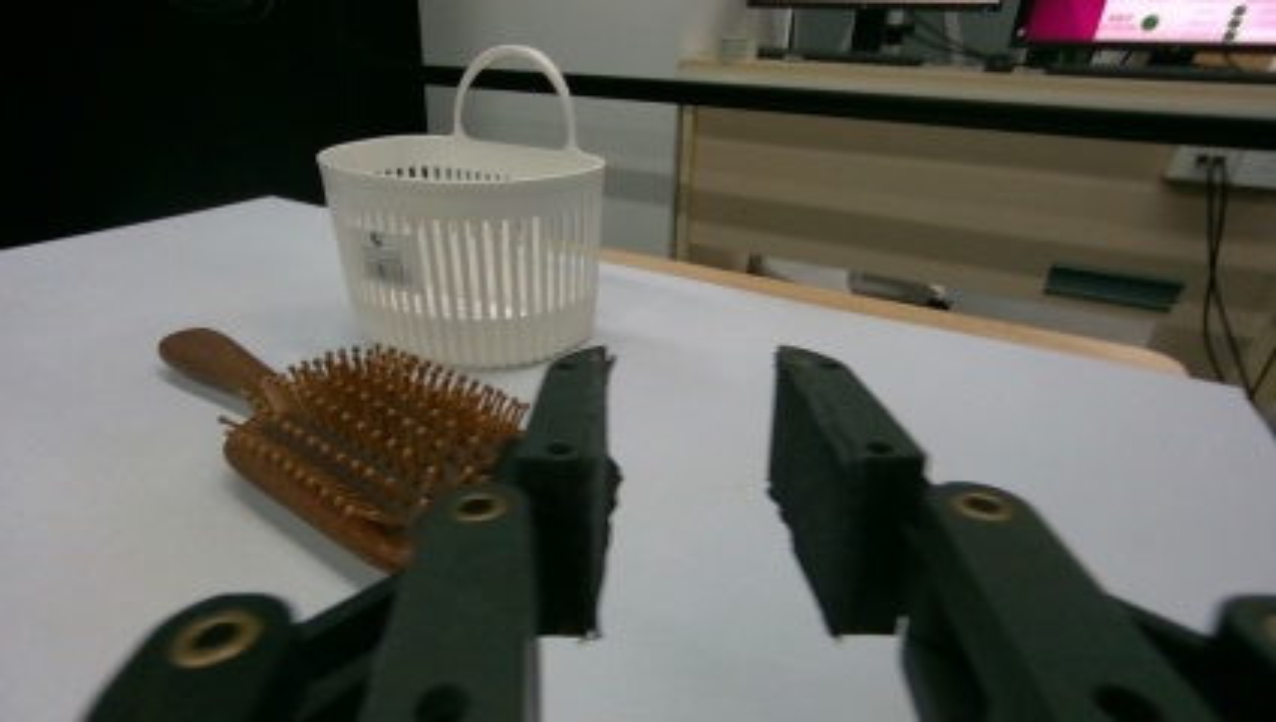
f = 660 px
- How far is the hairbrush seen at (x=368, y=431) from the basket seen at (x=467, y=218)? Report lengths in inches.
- around 4.5 inches
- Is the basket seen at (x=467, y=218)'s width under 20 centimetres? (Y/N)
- Y
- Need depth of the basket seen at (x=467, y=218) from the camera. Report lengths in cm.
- around 30.3 centimetres
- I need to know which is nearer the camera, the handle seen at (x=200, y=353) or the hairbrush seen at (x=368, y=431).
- the hairbrush
